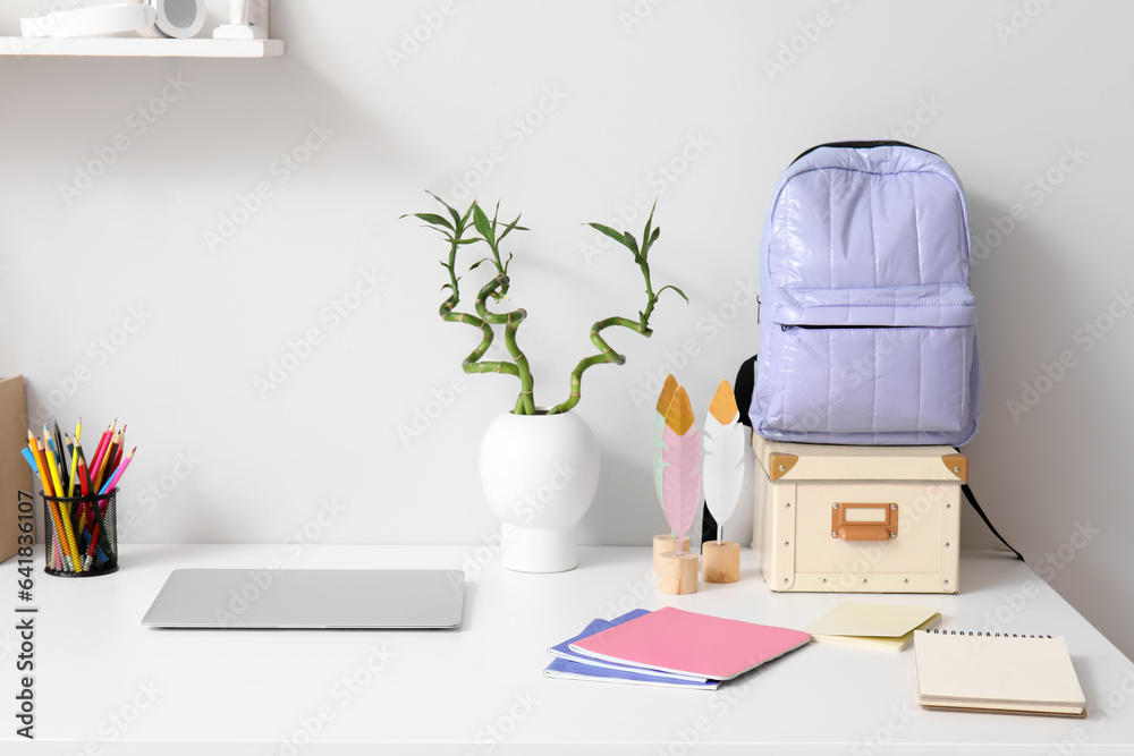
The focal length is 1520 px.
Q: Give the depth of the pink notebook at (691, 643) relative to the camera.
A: about 156 centimetres
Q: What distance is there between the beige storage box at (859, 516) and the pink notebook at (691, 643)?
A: about 29 centimetres
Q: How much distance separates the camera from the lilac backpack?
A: about 174 centimetres
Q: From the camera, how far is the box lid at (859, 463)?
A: about 172 centimetres
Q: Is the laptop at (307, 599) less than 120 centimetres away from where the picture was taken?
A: no
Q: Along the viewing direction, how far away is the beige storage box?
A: about 173 centimetres
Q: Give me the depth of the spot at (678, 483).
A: about 176 centimetres
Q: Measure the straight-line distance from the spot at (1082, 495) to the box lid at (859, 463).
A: about 39 centimetres
